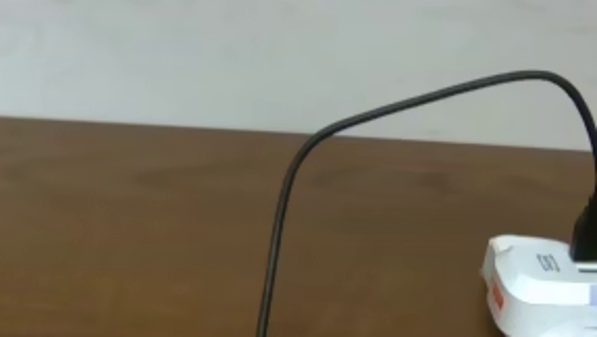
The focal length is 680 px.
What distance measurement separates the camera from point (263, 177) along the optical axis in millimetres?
531

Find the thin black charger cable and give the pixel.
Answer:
[265, 315]

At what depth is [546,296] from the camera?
12.72 inches

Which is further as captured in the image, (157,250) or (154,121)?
(154,121)

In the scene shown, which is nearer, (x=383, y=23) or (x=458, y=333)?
(x=458, y=333)

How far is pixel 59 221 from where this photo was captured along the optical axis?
46.3 centimetres

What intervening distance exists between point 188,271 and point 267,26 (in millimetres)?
244

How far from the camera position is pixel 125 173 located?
1.741 ft

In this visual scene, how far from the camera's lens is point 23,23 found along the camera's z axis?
1.925ft

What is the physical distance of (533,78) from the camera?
1.856 ft

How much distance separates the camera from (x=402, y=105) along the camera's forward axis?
22.51 inches

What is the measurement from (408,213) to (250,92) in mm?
190

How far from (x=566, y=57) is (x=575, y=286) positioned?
298 millimetres

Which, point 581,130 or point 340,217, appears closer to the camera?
point 340,217

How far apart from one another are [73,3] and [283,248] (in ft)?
0.945

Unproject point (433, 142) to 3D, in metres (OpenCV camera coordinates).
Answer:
(0.121, -0.022, 0.606)

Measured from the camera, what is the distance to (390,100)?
1.941 ft

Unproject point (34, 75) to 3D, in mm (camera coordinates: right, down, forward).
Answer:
(-228, -78, 605)
